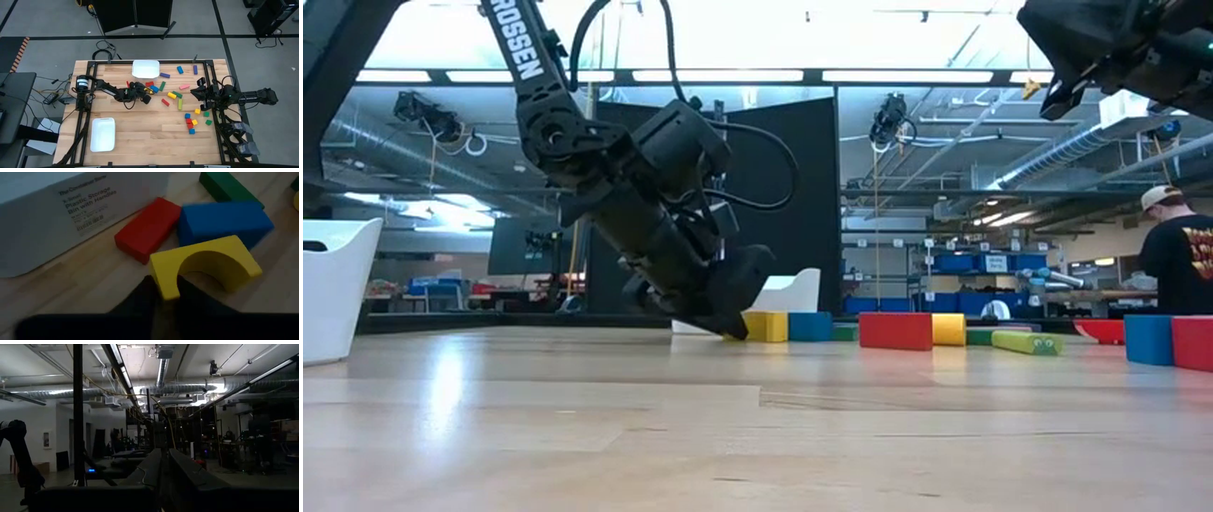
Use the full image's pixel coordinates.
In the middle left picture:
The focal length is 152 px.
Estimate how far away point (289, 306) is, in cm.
10.7
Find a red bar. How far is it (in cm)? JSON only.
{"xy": [147, 227], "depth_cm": 12.2}
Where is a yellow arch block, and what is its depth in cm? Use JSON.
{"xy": [205, 265], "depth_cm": 11.0}
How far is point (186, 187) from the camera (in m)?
0.18
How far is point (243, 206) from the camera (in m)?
0.12
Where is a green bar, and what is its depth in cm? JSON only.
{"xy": [229, 188], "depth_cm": 15.1}
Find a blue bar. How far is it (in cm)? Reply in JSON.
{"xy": [224, 219], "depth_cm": 11.2}
